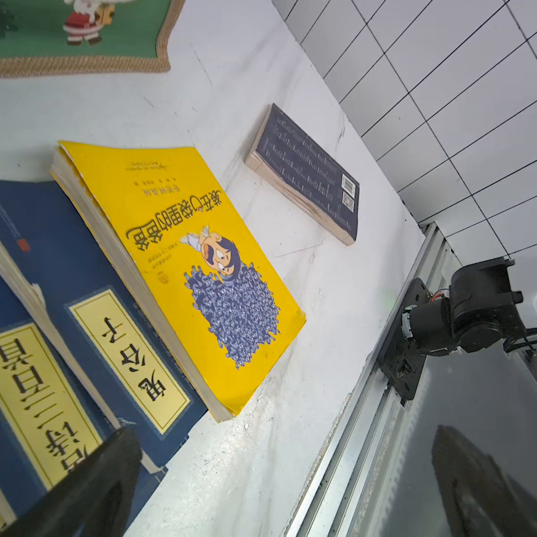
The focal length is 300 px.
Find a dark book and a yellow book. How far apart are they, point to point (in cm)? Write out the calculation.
Dark book: pixel (290, 161), depth ≈ 40.3 cm
Yellow book: pixel (182, 250), depth ≈ 23.7 cm
Offset in the image plane ≈ 15.2 cm
Depth offset = 40.3 − 23.7 = 16.6 cm
Total distance = √(offset in the image plane² + depth offset²) = √(15.2² + 16.6²) = 22.5 cm
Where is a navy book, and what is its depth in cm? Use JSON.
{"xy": [99, 323], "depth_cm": 18.5}
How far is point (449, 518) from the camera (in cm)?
8.4
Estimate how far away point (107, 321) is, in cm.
18.9
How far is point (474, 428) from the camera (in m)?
0.478
